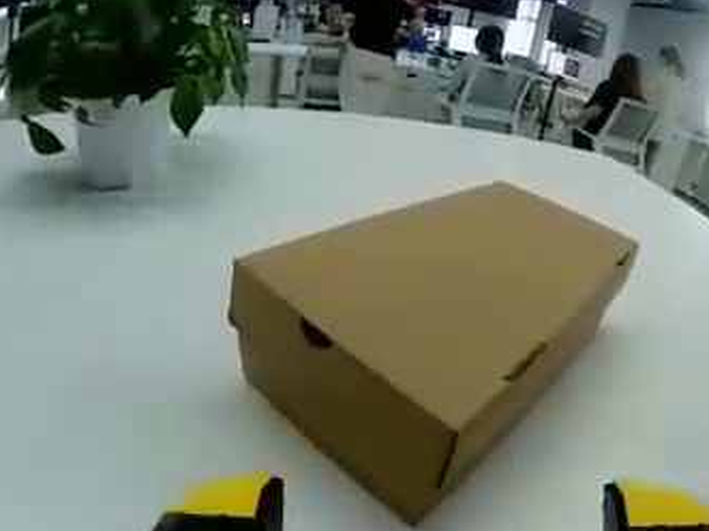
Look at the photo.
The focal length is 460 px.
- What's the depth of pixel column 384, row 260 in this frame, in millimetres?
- 268 millimetres
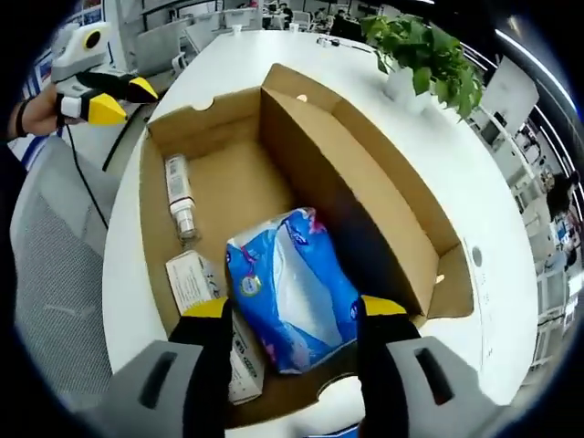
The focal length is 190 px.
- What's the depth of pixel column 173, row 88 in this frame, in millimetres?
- 361 millimetres
